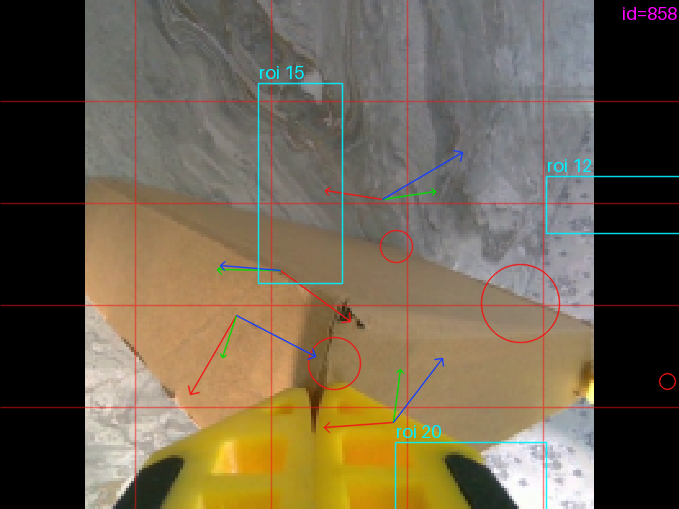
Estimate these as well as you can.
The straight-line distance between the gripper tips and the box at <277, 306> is 2.5 cm.
